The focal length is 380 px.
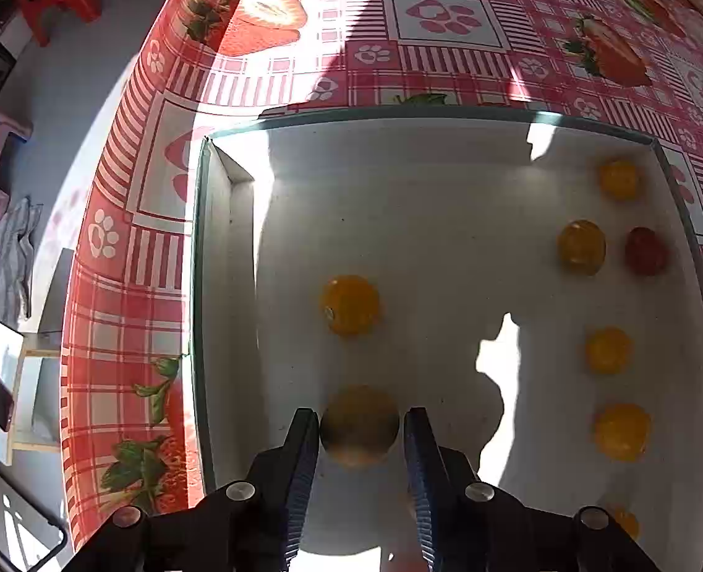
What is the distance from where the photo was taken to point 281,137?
0.14 metres

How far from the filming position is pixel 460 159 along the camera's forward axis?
0.16 meters

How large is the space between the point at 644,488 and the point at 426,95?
224mm

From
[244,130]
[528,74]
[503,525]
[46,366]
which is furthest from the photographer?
[46,366]

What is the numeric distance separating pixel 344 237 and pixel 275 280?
0.107 feet

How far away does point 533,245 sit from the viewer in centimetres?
15.2

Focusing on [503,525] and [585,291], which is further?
[585,291]

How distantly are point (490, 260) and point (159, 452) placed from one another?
0.505 feet

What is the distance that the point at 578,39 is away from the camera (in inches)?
7.81

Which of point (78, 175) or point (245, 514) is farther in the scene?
point (78, 175)

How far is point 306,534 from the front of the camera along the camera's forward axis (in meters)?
0.12

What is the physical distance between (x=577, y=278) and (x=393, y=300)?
0.275ft

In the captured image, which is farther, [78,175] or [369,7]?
[78,175]

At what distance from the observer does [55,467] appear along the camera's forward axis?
2.086 feet

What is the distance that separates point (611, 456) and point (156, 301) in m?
0.19

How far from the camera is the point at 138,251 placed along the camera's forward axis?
0.14 m

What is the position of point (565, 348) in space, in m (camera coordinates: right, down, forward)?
(0.089, 0.025, 0.140)

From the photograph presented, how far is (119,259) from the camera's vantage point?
0.418 feet

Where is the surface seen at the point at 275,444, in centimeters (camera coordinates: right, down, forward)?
(-2.9, 5.9, 13.4)

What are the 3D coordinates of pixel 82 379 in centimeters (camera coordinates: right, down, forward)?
(-9.0, 2.9, 10.2)

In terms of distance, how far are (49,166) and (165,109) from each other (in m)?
1.14

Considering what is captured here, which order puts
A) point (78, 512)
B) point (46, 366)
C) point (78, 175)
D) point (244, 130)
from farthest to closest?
point (78, 175) → point (46, 366) → point (244, 130) → point (78, 512)

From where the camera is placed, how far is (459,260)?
0.15 m
